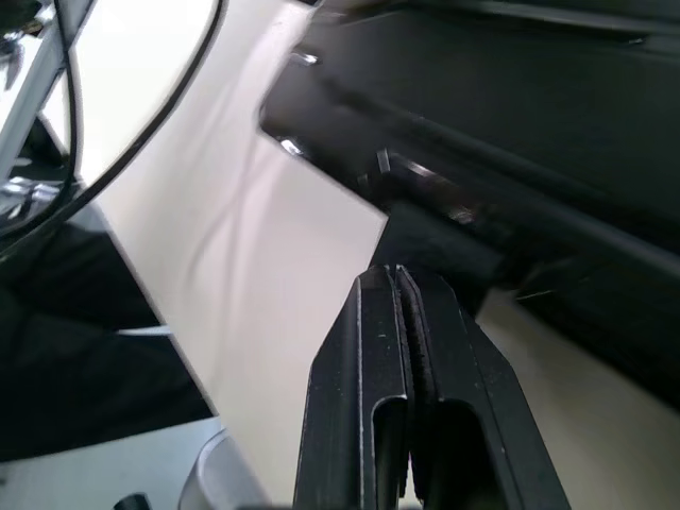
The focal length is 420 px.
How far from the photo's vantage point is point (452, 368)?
0.06 meters

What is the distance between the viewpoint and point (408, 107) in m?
0.09

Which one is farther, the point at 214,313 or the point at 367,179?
the point at 214,313

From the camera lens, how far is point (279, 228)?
0.559ft

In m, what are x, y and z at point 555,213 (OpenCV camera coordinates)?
(0.039, -0.007, 0.073)

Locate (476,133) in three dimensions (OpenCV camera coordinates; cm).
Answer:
(2.9, -2.4, 8.4)

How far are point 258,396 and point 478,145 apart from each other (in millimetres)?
116

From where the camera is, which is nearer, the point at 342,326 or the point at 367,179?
the point at 342,326

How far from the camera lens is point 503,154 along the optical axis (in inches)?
3.17

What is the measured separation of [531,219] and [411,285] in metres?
0.02

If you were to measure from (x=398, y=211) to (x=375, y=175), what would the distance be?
1.1cm

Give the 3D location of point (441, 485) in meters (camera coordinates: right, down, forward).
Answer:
(0.016, 0.034, 0.062)

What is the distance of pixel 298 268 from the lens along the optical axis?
0.16 metres

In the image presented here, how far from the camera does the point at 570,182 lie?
2.89 inches

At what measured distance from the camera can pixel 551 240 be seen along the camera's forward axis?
0.07 meters

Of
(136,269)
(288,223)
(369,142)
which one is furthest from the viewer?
(136,269)

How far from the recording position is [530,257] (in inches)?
2.94

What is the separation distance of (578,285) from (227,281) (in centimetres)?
14.3

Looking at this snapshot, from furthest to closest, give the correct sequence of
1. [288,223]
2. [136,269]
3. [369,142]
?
[136,269]
[288,223]
[369,142]

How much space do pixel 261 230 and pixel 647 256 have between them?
139 millimetres

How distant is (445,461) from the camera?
0.06 meters

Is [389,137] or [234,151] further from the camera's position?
[234,151]

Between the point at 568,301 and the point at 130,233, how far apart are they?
240 millimetres
